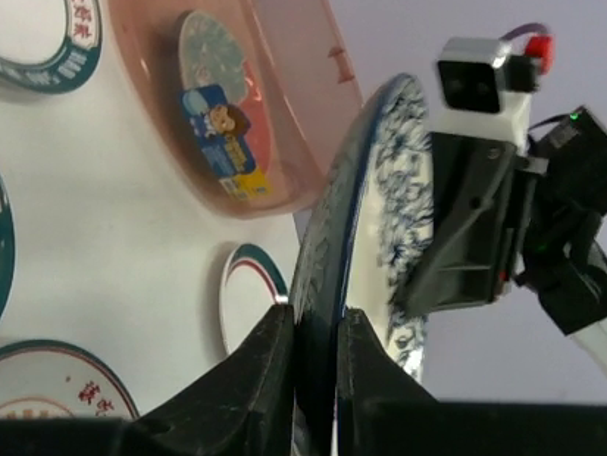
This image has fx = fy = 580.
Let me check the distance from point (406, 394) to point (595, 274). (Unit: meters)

0.387 meters.

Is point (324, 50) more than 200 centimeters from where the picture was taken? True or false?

False.

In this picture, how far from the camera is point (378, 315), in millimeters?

267 millimeters.

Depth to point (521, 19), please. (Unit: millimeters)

880 millimeters.

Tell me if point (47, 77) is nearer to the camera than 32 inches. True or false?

True.

